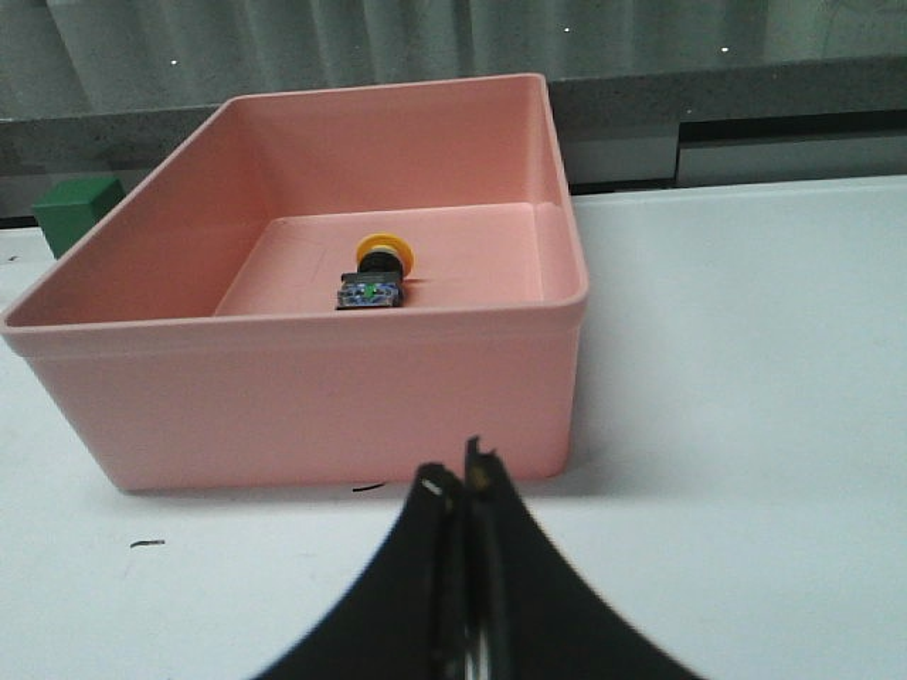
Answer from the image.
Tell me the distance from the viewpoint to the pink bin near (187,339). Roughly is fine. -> About 11 inches
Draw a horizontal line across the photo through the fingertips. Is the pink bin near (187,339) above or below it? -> Above
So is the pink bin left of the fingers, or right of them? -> Left
